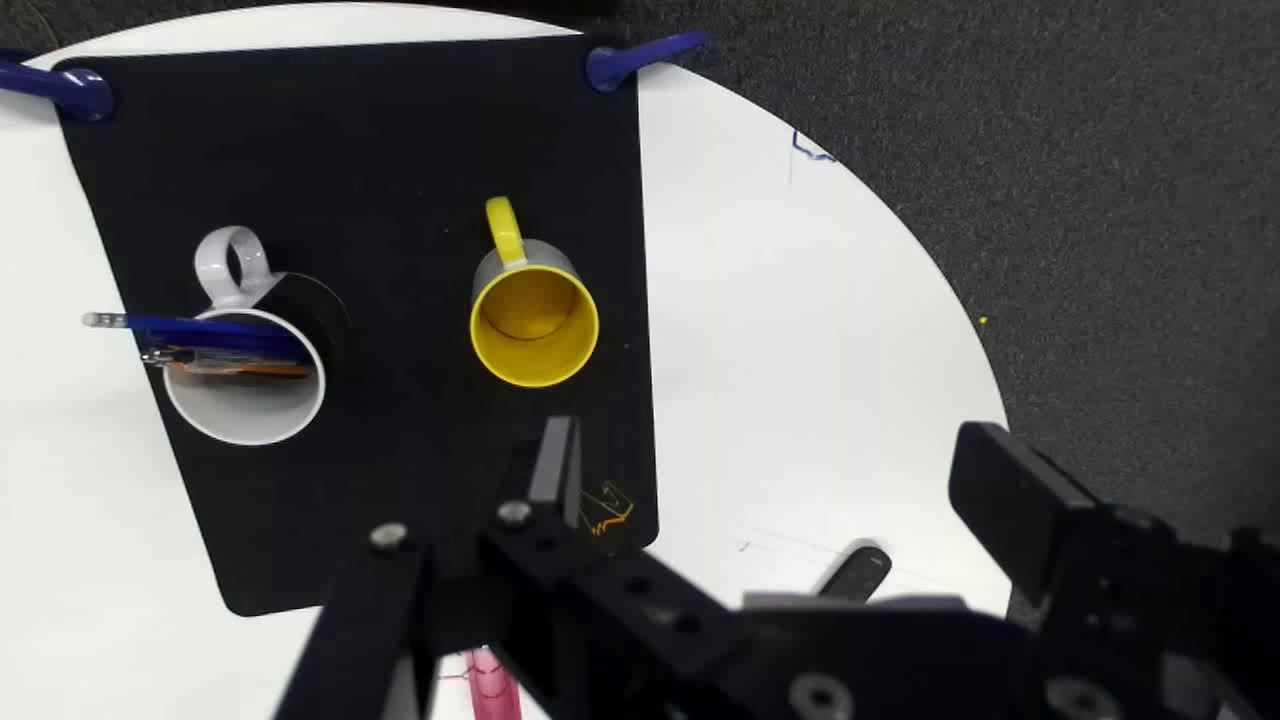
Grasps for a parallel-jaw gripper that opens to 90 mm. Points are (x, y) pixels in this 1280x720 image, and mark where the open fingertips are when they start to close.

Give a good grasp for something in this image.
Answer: [[242, 332], [320, 280]]

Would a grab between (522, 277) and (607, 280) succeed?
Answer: No

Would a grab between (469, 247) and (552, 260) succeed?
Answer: Yes

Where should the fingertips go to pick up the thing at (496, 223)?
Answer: [[465, 239], [546, 237]]

